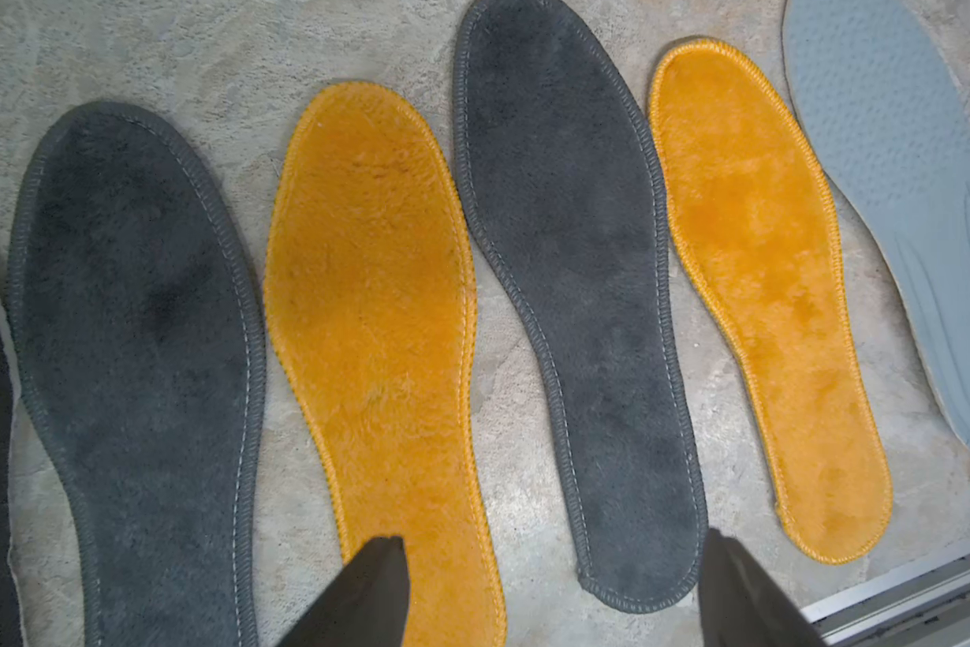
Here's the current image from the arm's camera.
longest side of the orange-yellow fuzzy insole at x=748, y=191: 24 centimeters
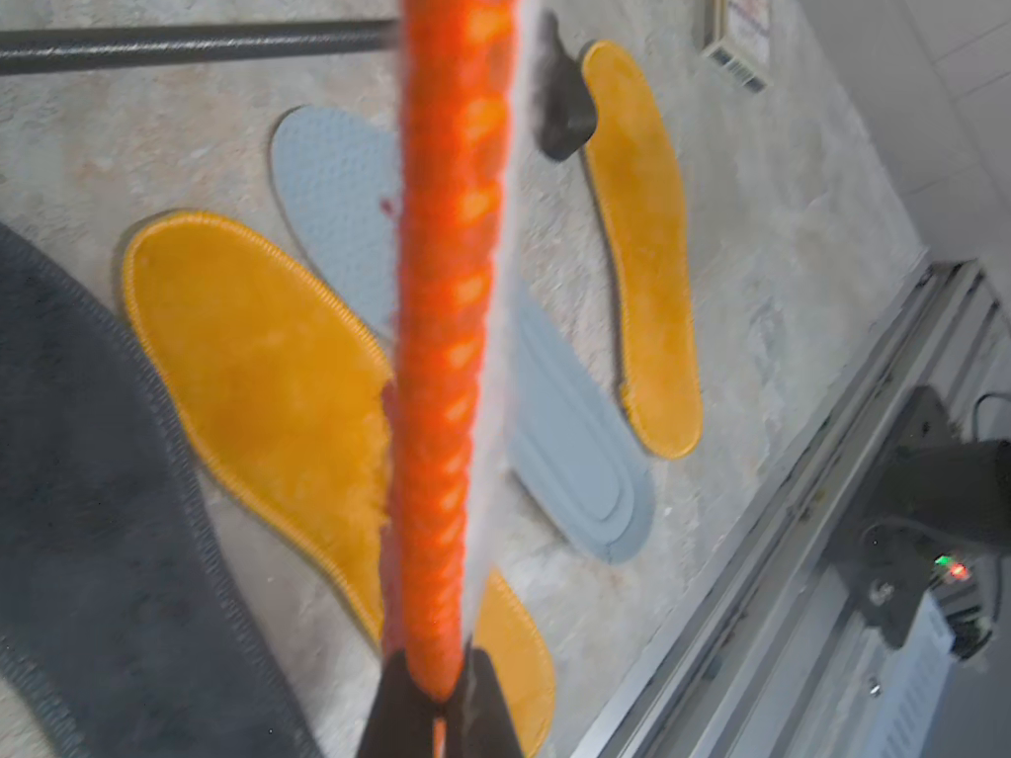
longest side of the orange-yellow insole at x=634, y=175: 24 centimeters
